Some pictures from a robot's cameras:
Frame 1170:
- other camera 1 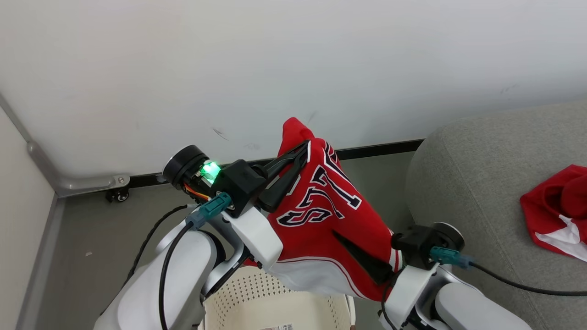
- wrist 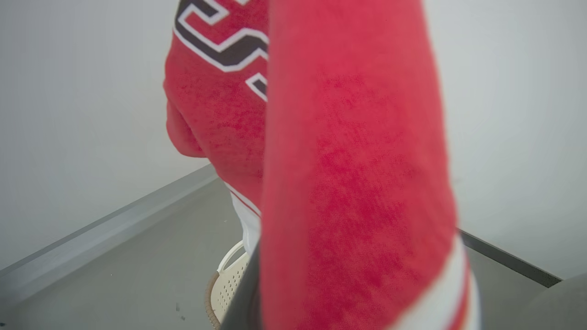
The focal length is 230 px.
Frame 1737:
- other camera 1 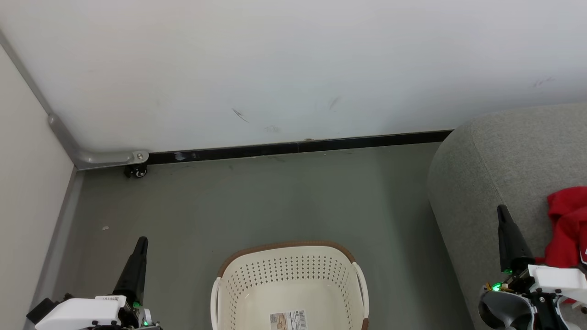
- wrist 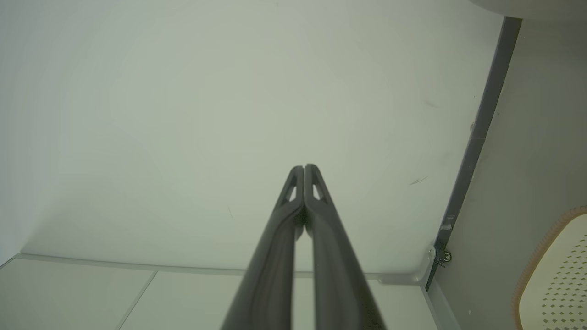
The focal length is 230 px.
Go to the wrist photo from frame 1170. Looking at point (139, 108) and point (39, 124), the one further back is point (139, 108).
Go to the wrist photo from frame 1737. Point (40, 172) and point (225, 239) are 0.78 m apart.
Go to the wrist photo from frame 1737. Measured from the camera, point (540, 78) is 0.52 m away.
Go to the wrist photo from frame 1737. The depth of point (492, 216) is 0.69 m.
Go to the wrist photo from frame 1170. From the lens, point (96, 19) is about 0.48 m away.
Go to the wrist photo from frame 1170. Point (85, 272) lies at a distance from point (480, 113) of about 1.07 m.
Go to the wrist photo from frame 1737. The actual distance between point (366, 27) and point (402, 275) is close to 1.02 m.
